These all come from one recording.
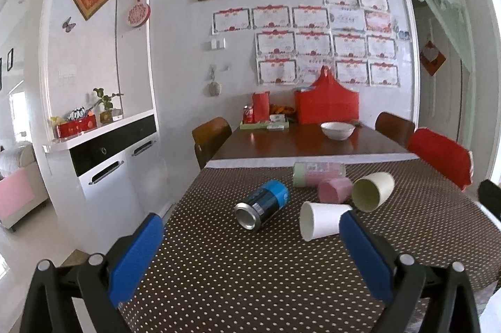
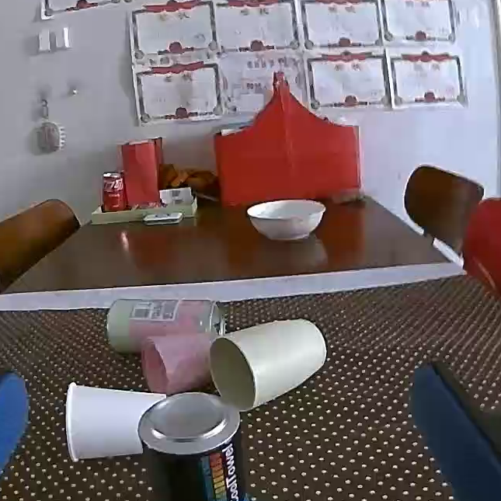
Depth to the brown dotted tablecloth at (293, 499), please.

33.2 centimeters

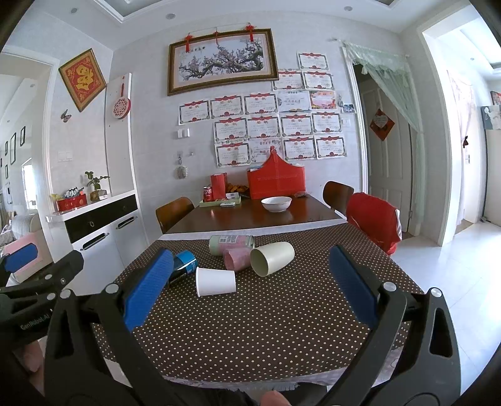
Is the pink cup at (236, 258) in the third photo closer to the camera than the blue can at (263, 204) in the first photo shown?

no

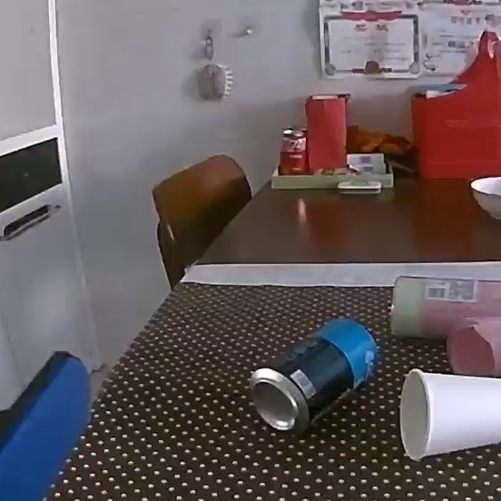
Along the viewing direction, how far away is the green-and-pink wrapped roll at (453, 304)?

56.7 centimeters

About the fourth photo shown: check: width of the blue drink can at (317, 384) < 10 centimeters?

yes

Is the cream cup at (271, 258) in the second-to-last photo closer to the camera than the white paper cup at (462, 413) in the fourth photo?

no

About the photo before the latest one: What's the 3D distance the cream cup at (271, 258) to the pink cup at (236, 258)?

9.6 centimeters

